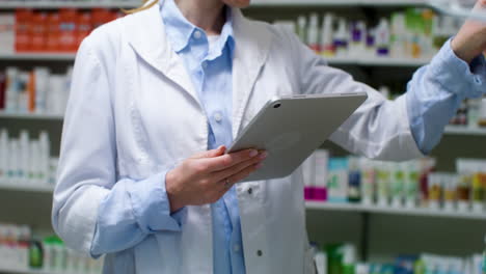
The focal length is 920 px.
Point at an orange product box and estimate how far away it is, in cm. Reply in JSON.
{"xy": [23, 29], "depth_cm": 302.5}
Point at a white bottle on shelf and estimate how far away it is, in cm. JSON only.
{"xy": [24, 156], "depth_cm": 301.6}
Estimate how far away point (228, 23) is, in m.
1.707
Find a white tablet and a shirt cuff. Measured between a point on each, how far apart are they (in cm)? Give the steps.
White tablet: pixel (294, 130), depth ≈ 151.8 cm
Shirt cuff: pixel (154, 206), depth ≈ 153.6 cm
Gap in the image plane ≈ 26.4 cm
Depth gap = 153.6 - 151.8 = 1.8 cm
Distance = sqrt(gap in the image plane^2 + depth gap^2) = sqrt(26.4^2 + 1.8^2) = 26.5 cm
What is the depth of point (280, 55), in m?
1.731
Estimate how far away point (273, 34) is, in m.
1.755
